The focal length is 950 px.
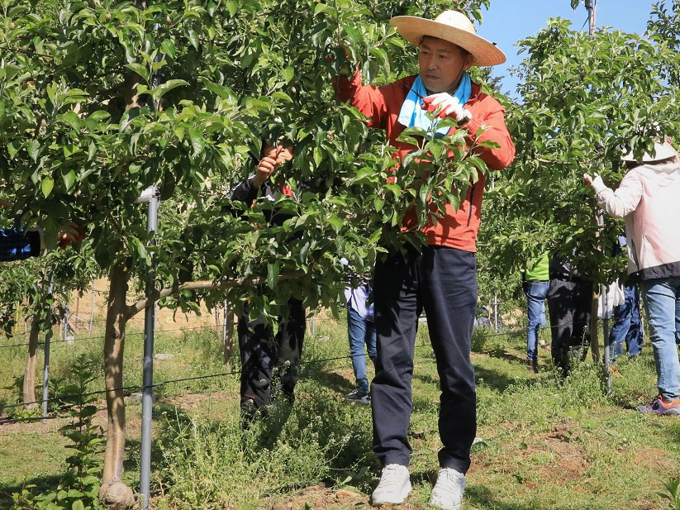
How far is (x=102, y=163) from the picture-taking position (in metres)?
3.49

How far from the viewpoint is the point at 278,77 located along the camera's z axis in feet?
12.6

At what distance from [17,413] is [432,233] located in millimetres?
5559

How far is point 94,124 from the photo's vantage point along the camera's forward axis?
3390 millimetres

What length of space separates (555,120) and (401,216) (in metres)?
1.78

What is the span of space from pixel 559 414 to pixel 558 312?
3705mm

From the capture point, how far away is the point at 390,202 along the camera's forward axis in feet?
12.5

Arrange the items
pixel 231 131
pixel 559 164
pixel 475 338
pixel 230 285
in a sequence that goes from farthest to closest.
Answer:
pixel 475 338 → pixel 559 164 → pixel 230 285 → pixel 231 131

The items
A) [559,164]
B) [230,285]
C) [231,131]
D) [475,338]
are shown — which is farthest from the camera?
[475,338]

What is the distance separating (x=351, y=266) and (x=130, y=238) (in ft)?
3.48

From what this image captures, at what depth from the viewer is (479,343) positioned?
576 inches

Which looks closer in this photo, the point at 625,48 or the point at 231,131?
the point at 231,131

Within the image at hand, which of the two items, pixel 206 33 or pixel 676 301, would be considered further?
pixel 676 301

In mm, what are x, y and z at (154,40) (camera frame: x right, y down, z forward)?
(-681, -800, 3651)

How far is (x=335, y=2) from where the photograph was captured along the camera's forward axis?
361 centimetres

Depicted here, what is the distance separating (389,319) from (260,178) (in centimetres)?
85

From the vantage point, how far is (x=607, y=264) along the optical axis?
7101mm

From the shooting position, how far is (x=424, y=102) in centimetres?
397

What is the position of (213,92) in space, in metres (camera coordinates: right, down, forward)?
(-0.47, -0.62, 3.67)

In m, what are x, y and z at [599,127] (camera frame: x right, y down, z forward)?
(1.62, -0.80, 5.79)

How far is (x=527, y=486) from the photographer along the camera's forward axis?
4.44m

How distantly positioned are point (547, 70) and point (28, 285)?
5.55 meters
